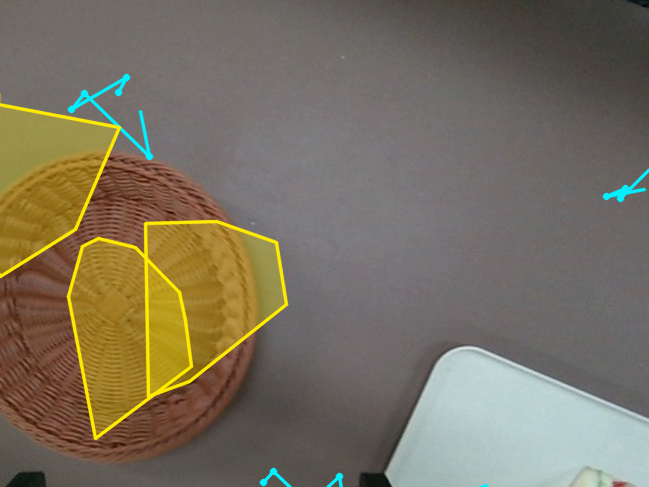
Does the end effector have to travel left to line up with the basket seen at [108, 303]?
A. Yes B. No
A
